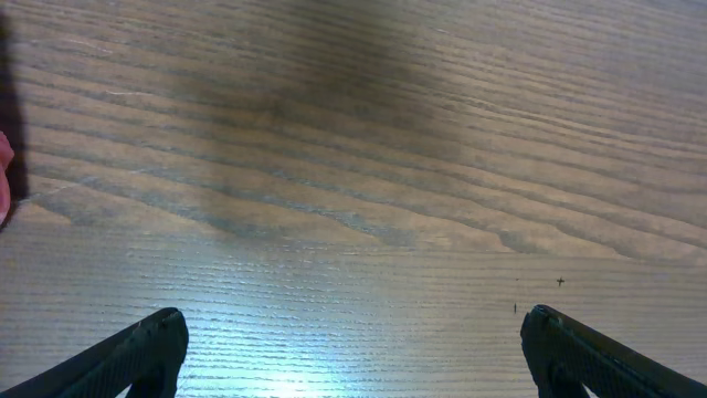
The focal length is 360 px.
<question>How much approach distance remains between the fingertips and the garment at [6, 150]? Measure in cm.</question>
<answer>8.5 cm</answer>
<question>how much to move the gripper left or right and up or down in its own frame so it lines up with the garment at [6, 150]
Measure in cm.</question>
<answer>left 16.0 cm, up 2.0 cm</answer>
